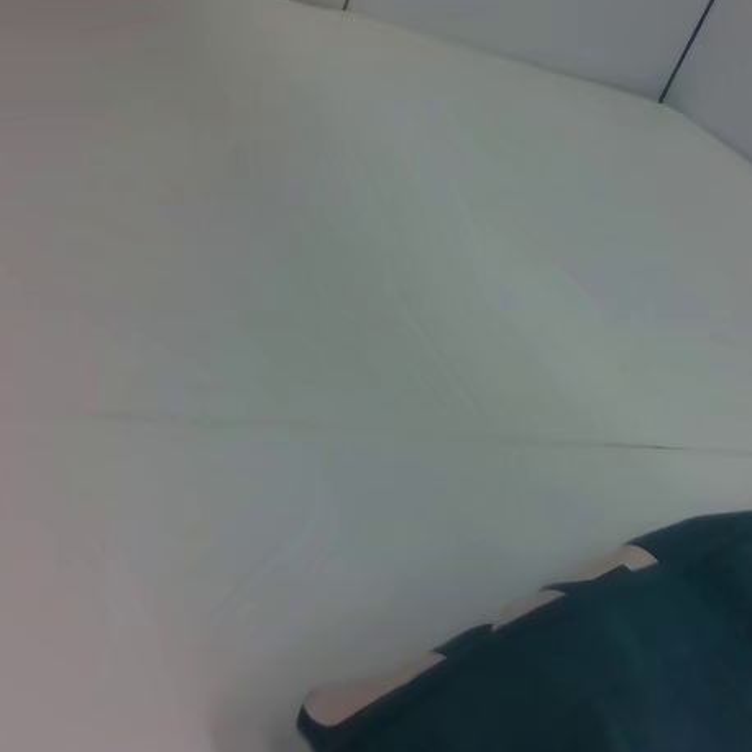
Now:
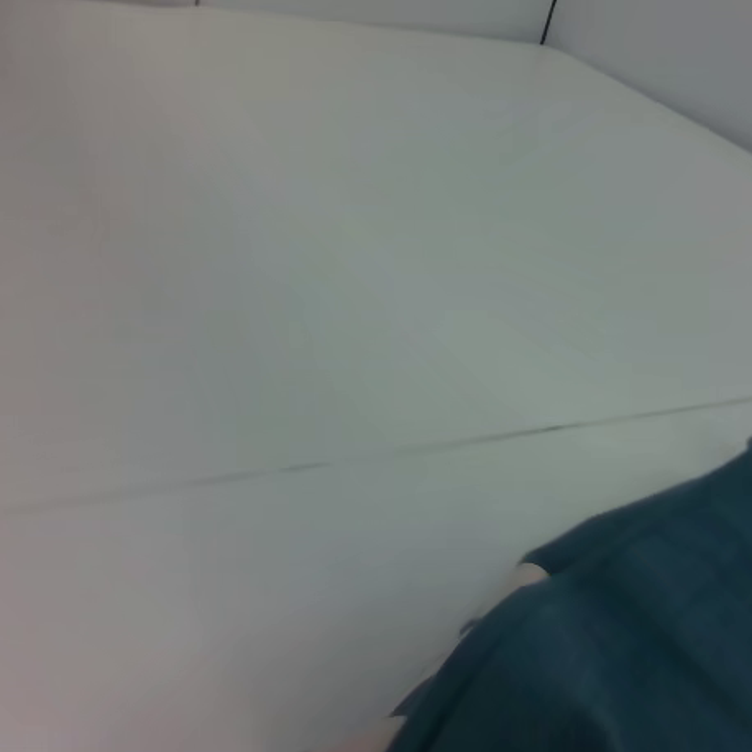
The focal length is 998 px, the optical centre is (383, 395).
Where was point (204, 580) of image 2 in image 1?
[331, 512]
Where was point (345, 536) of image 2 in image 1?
[459, 501]
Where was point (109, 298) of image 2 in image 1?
[254, 251]
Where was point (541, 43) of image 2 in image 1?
[659, 101]
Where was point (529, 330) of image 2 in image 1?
[635, 355]
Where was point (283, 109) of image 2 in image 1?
[415, 114]
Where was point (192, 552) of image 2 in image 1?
[322, 486]
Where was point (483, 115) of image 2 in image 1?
[600, 154]
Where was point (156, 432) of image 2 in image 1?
[293, 376]
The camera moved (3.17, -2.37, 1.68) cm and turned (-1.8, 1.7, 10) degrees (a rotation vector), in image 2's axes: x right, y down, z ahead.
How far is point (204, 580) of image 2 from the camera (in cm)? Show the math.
In image 1: (331, 512)
Lens distortion: small
Corrected for the turn = (331, 512) rotated by (1.8, -1.7, -10) degrees = (320, 490)
Disparity in x = 320 - 204 = 116 px
Pixels from centre = 320 - 383 = -63 px
Depth = (focal length × move right - pixels from centre × move ahead) / disparity = (998 × 3.17 - (-63) × 1.68) / 116 = (3163.66 - (-105.84)) / 116 = 3269.5 / 116 = 28.2 cm
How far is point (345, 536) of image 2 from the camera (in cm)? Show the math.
In image 1: (459, 501)
Lens distortion: small
Corrected for the turn = (459, 501) rotated by (1.8, -1.7, -10) degrees = (444, 457)
Disparity in x = 444 - 345 = 99 px
Pixels from centre = 444 - 383 = 61 px
Depth = (focal length × move right - pixels from centre × move ahead) / disparity = (998 × 3.17 - 61 × 1.68) / 99 = (3163.66 - 102.48) / 99 = 3061.18 / 99 = 30.9 cm
